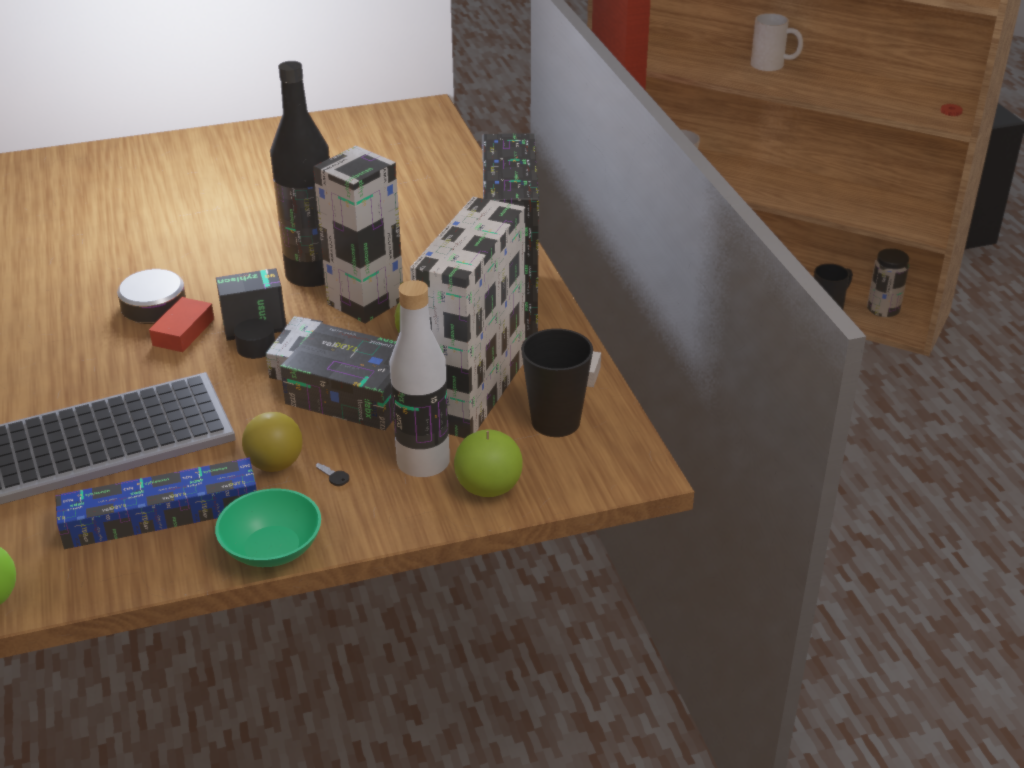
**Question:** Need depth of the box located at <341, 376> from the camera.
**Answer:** The box located at <341, 376> sits about 5 ft away.

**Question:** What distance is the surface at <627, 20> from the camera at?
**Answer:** That's 8 ft.

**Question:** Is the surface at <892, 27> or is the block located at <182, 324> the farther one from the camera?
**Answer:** The surface at <892, 27> is further away.

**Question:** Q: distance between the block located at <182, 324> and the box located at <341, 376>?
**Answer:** Somewhere around 1 ft.

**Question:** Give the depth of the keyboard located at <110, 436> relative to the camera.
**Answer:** Looks like 5 ft.

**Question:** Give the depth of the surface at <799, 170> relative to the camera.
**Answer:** It's roughly 10 ft from the lens.

